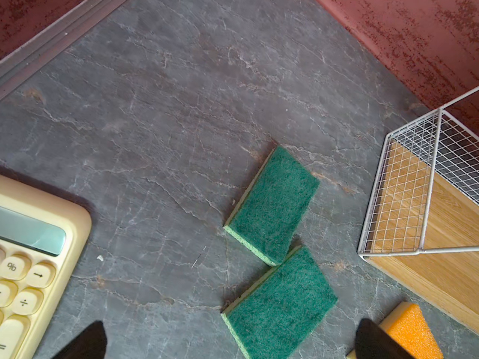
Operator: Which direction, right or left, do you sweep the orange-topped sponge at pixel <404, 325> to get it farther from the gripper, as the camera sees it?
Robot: Right
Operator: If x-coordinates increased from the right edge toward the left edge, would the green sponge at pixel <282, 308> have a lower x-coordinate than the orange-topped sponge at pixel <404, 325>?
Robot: No
